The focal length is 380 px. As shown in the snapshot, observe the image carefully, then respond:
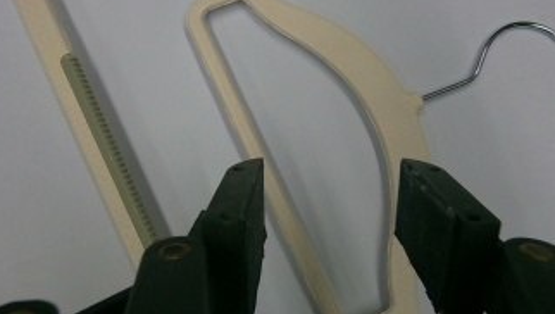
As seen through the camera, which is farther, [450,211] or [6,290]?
[6,290]

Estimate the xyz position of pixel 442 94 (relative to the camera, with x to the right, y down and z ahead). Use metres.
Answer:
(0.072, -0.028, 0.161)

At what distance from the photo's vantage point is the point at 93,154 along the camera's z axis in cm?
15.6

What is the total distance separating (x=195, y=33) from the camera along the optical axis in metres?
0.16

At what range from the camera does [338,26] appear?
16.3 centimetres

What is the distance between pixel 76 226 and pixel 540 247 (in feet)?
0.51

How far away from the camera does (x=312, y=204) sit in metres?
0.15

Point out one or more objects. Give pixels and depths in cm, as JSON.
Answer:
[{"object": "metal hook", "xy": [552, 33], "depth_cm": 16.4}]

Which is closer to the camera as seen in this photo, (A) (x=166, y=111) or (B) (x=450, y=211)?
(B) (x=450, y=211)

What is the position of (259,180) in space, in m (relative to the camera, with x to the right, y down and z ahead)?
(-0.004, 0.006, 0.094)

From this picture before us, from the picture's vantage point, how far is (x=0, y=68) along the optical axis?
161 mm

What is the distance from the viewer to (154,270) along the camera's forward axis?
2.52 inches

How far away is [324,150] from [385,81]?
4.0 cm

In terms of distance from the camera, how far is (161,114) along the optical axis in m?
0.16

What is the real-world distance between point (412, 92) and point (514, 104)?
0.05 m

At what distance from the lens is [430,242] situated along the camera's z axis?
8.0cm

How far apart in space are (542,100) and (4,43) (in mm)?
232
